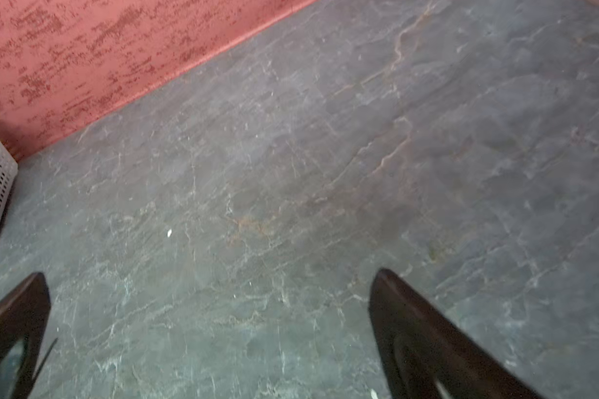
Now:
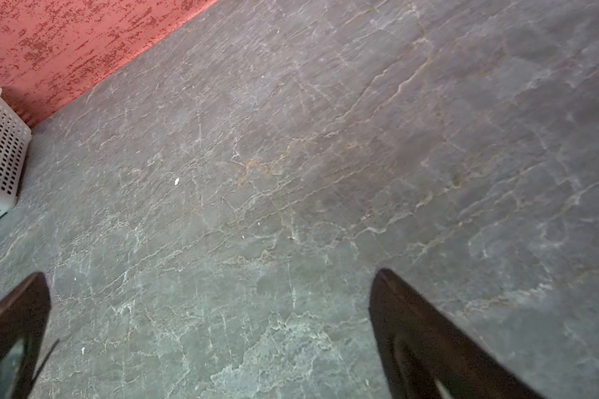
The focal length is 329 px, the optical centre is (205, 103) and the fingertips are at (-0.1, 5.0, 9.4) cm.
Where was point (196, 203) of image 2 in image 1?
[188, 257]
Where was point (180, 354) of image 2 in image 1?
out of view
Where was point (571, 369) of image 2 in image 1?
out of view
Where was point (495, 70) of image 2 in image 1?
[465, 155]
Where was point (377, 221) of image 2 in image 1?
[362, 289]
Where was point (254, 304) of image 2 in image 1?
[244, 367]
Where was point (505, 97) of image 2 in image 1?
[474, 181]
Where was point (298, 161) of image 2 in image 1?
[289, 223]
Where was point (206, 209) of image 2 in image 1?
[198, 265]
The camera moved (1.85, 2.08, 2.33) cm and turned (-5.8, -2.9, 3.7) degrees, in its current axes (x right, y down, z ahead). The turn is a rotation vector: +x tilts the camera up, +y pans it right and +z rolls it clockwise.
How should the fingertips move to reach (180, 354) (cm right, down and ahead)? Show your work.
Match in image 1: out of view, so can't triangulate
Estimated depth ≈ 27.1 cm
Right of the camera ≈ -2.0 cm
Down from the camera ≈ 19.3 cm
From the fingertips = (right, down, depth) - fingertips = (-2.0, 19.3, 27.1) - (-0.1, 5.0, 9.4) = (-1.9, 14.3, 17.7) cm
Would the fingertips close on that exact spot? no
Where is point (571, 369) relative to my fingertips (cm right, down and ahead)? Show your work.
Match in image 1: out of view, so can't triangulate
Estimated depth ≈ 15.4 cm
Right of the camera ≈ 17.2 cm
Down from the camera ≈ 11.7 cm
From the fingertips = (right, down, depth) - fingertips = (17.2, 11.7, 15.4) - (-0.1, 5.0, 9.4) = (17.3, 6.7, 6.0) cm
Would the fingertips close on that exact spot? no
